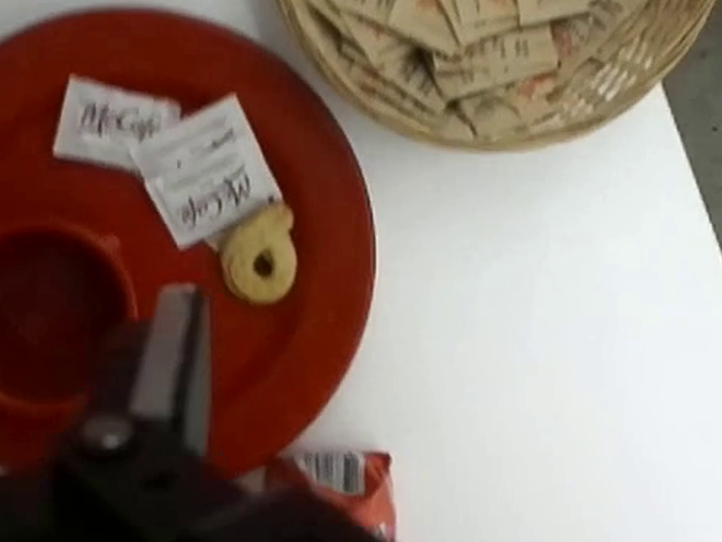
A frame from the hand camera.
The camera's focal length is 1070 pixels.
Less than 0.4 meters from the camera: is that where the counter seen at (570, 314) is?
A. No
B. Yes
A.

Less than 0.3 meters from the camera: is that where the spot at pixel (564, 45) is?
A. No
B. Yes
A.

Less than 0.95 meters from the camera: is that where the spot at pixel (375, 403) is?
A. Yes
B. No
A.

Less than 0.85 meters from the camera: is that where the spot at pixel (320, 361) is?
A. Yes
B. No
A.

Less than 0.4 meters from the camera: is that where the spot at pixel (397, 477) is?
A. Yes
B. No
B.

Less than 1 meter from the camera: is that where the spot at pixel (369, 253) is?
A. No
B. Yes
B.

